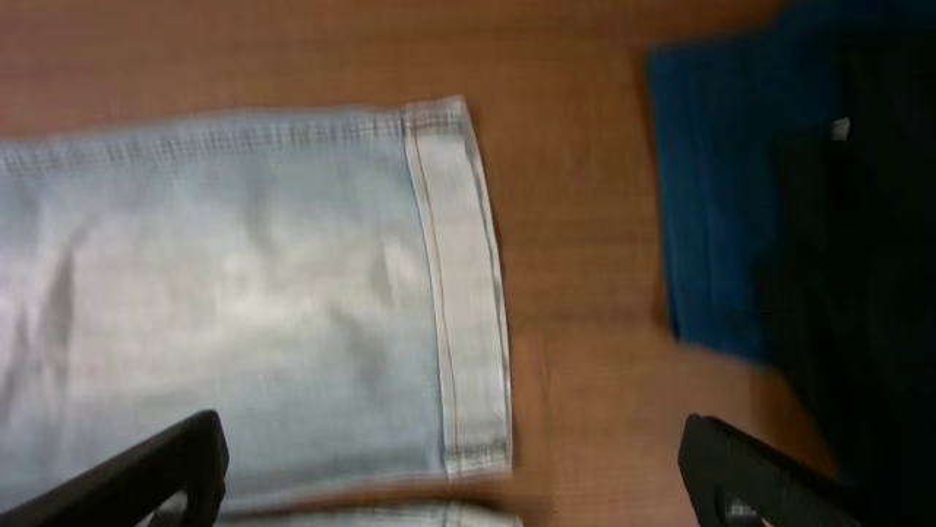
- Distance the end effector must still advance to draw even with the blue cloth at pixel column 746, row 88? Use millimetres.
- 197 millimetres
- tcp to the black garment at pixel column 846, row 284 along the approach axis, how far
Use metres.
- 0.121 metres
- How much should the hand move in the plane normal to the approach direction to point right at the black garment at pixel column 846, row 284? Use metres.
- right: 0.174 metres / down: 0.027 metres
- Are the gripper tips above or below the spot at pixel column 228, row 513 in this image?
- above
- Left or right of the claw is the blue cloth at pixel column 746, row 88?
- right
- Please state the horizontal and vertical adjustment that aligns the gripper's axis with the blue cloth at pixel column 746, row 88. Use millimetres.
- right: 150 millimetres / up: 51 millimetres
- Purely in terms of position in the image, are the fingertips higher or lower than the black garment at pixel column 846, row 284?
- lower
